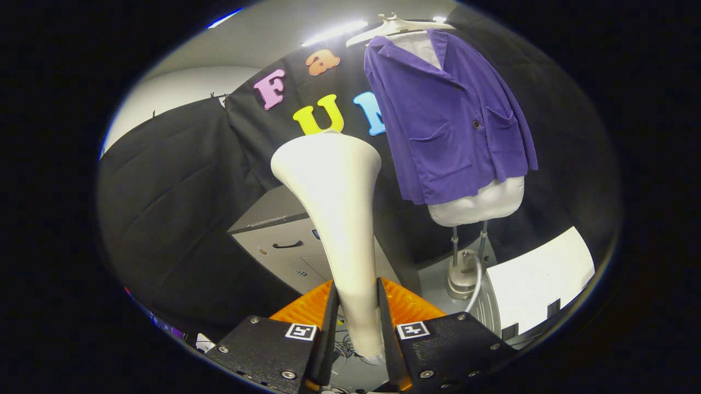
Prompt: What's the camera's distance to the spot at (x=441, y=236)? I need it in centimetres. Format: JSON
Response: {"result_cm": 114.6}

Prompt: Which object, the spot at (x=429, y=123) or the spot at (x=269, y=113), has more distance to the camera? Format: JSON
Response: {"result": "spot at (x=269, y=113)"}

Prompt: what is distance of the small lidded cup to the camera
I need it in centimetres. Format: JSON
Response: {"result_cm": null}

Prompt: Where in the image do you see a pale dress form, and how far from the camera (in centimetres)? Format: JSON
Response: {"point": [482, 202], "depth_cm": 41.6}

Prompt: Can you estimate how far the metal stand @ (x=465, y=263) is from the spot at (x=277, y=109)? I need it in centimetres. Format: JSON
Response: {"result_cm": 166.3}

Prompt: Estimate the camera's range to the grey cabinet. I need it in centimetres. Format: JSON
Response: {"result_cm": 47.0}

